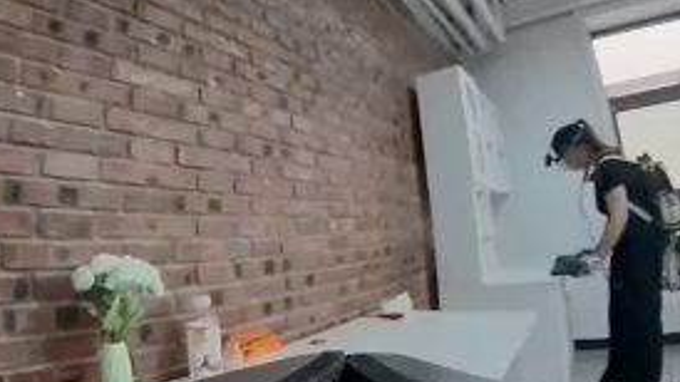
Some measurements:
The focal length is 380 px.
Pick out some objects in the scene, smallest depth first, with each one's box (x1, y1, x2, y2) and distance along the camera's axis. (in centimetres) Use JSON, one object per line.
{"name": "white flower bouquet", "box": [72, 253, 164, 342], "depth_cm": 60.2}
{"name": "white bottle", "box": [184, 295, 223, 377], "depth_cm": 75.1}

